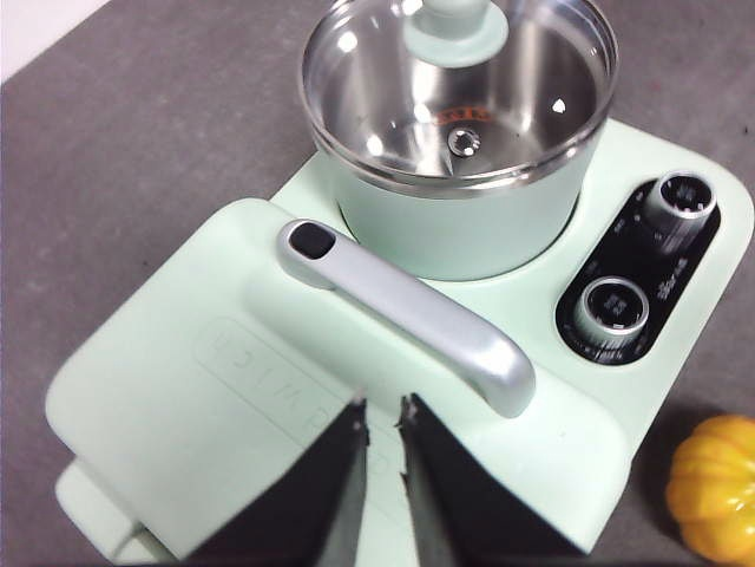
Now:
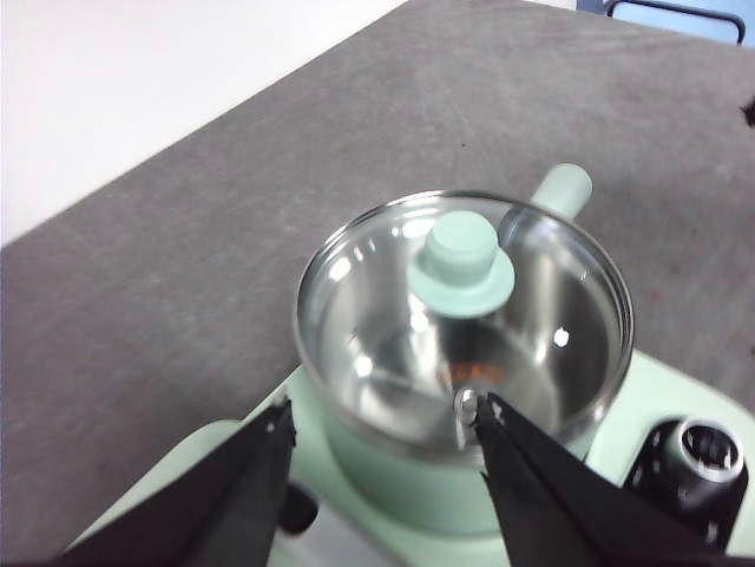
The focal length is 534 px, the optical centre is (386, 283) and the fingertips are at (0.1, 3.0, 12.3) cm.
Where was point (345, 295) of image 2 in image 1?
[350, 71]
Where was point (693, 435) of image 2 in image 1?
[671, 184]
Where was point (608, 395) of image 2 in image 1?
[585, 131]
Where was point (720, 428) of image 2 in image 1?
[697, 177]
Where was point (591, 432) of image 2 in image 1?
[568, 174]
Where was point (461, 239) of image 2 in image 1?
out of view
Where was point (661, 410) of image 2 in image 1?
[646, 173]
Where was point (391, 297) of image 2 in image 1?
[395, 89]
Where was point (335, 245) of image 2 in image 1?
[339, 15]
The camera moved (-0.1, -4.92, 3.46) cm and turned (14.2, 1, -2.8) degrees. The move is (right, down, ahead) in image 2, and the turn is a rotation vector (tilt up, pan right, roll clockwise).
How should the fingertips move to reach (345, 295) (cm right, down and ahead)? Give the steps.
In image 1: (350, 71)
Lens distortion: small
Without the rotation = (350, 71) rotated by (-14.2, -1, 2.8) degrees = (350, 211)
Parallax in y = 211 - 295 = -84 px
Pixels from centre = 211 - 283 = -72 px
Depth = (focal length * move down - pixels from centre * move ahead) / parallax = (534 * (-4.92) - (-72) * 3.46) / (-84) = (-2627.28 - (-249.12)) / (-84) = -2378.16 / (-84) = 28.3 cm
Right of the camera = (x - centre x) * depth / focal length = (345 - 386) * 28.3 / 534 = -2.2 cm
Down from the camera = (y - centre y) * depth / focal length = (295 - 283) * 28.3 / 534 = 0.6 cm
From the fingertips = (right, down, depth) - fingertips = (-2.2, 0.6, 28.3) - (0.1, 3.0, 12.3) = (-2.3, -2.4, 16.0) cm
Between the fingers? no
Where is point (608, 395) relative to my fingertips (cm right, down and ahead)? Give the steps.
In image 1: (585, 131)
Lens distortion: small
Without the rotation = (585, 131) rotated by (-14.2, -1, 2.8) degrees = (571, 277)
Parallax in y = 277 - 395 = -118 px
Pixels from centre = 277 - 283 = -6 px
Depth = (focal length * move down - pixels from centre * move ahead) / parallax = (534 * (-4.92) - (-6) * 3.46) / (-118) = (-2627.28 - (-20.76)) / (-118) = -2606.52 / (-118) = 22.1 cm
Right of the camera = (x - centre x) * depth / focal length = (608 - 386) * 22.1 / 534 = 9.2 cm
Down from the camera = (y - centre y) * depth / focal length = (395 - 283) * 22.1 / 534 = 4.6 cm
From the fingertips = (right, down, depth) - fingertips = (9.2, 4.6, 22.1) - (0.1, 3.0, 12.3) = (9.1, 1.6, 9.8) cm
Between the fingers? no
